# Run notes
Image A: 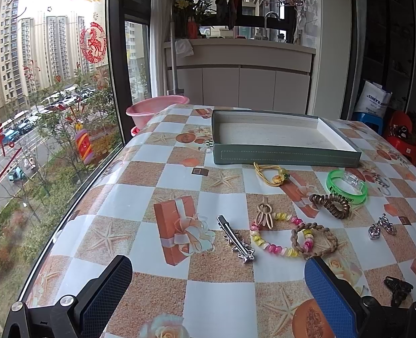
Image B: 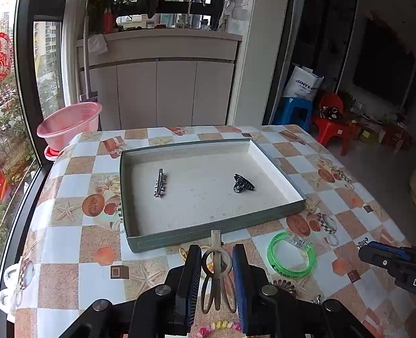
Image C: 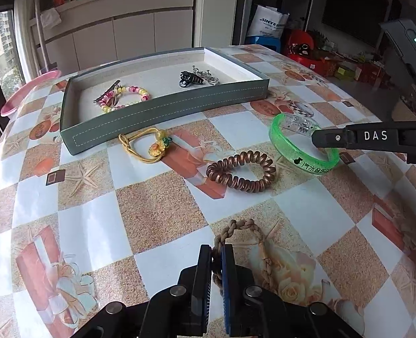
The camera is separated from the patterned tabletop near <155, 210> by 16.4 cm.
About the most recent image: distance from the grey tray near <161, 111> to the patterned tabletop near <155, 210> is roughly 12.4 cm
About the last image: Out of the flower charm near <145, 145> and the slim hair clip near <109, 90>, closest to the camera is the flower charm.
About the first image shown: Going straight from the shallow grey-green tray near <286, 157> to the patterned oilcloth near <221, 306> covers 26.0 cm.
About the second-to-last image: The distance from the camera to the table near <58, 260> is 20.7 cm.
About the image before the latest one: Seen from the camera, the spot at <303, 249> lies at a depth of 27.4 cm.
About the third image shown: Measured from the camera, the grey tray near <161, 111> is 23.5 cm away.
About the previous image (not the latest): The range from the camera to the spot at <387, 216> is 34.3 cm.
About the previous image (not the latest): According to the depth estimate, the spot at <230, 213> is 32.0 cm from the camera.
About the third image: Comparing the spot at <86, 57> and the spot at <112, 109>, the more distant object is the spot at <86, 57>.
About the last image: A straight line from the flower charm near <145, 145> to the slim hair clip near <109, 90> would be 15.5 cm long.
